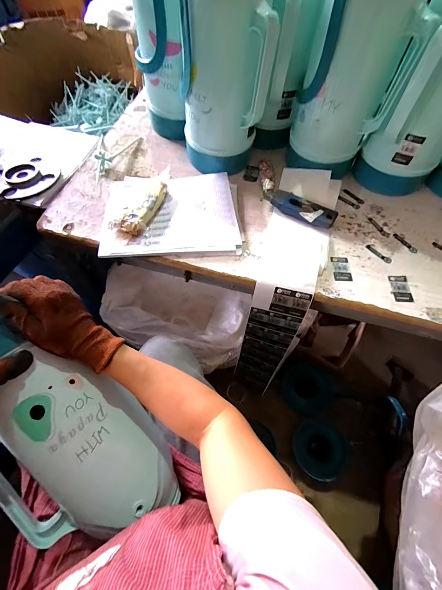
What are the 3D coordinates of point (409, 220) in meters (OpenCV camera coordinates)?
(0.392, -0.153, 0.584)

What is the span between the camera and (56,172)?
623mm

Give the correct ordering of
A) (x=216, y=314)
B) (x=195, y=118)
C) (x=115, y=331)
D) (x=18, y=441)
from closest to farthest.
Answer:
(x=18, y=441) < (x=195, y=118) < (x=115, y=331) < (x=216, y=314)

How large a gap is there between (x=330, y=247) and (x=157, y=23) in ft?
1.720

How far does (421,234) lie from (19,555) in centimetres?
85.9

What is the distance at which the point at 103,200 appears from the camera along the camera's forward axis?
0.587 m

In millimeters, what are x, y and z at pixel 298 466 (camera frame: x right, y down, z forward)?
(230, 513, 804)

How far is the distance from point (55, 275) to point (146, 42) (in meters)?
0.561

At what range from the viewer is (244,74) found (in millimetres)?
501

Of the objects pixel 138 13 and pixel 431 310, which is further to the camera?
pixel 138 13

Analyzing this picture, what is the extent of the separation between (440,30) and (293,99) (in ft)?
0.875

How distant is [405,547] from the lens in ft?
1.415

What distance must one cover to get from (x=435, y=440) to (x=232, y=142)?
0.674 metres

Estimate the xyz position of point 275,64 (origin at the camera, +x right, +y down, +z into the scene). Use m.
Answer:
(0.099, -0.424, 0.521)

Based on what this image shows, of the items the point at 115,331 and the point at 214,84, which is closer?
the point at 214,84

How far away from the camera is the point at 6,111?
0.987 meters

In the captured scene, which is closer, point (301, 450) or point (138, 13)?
point (138, 13)

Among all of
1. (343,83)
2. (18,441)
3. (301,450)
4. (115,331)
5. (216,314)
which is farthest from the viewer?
(301,450)

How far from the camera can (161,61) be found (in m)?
0.569

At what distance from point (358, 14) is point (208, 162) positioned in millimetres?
333

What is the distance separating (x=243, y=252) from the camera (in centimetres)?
52.6

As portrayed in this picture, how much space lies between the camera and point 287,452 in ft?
2.704

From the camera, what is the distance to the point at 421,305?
48.1 cm
